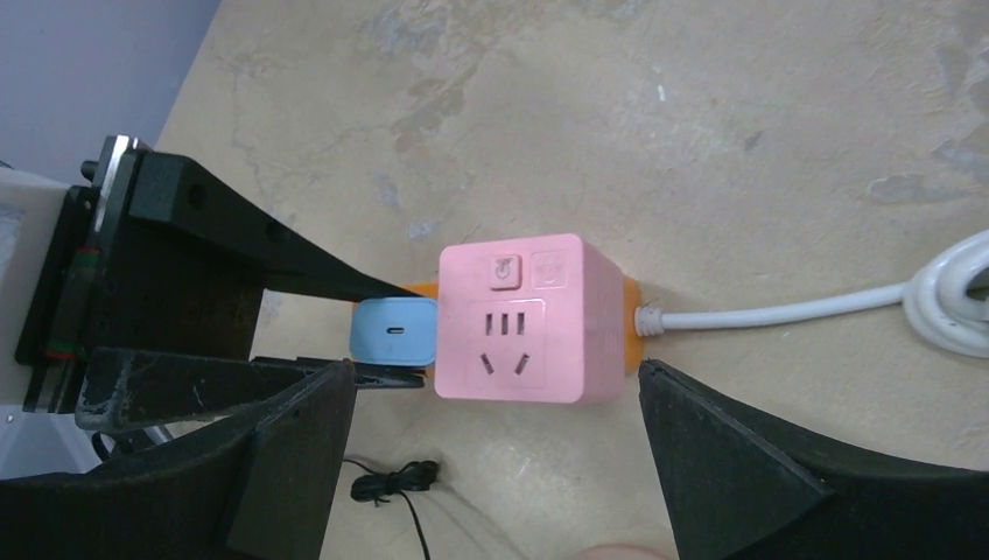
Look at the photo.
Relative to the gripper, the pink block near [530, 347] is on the right.
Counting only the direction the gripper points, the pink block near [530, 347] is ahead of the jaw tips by 2 cm.
